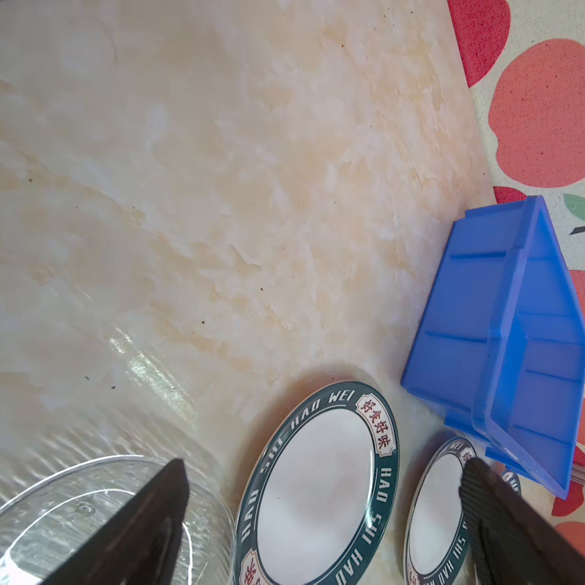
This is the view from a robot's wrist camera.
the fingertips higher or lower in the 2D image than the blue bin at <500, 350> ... Lower.
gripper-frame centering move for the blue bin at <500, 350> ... Right 0.16 m, down 0.09 m.
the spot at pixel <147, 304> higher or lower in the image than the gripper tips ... Higher.
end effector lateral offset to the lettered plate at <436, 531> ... Right 0.14 m.
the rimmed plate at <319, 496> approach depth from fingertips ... 0.11 m.
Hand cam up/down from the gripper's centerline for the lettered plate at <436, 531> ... Down.
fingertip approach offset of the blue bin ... 0.17 m.
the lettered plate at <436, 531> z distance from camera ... 0.42 m.
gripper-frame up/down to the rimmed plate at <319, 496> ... Down 0.18 m.
